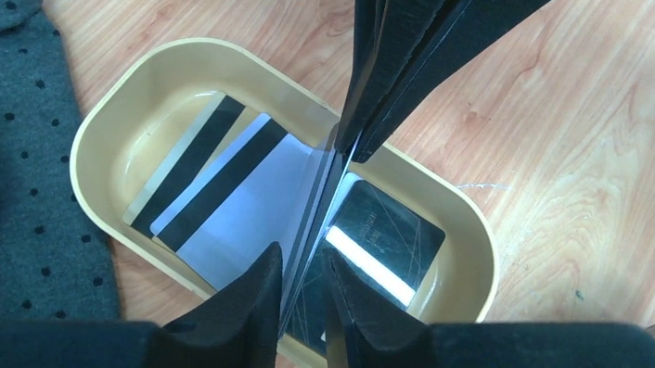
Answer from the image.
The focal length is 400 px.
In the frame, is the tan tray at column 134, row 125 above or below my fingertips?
above
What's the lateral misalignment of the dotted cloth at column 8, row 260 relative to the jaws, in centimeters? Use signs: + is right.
-14
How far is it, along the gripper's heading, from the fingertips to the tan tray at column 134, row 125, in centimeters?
8
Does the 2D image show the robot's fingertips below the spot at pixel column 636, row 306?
no
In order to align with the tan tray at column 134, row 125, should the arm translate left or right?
left
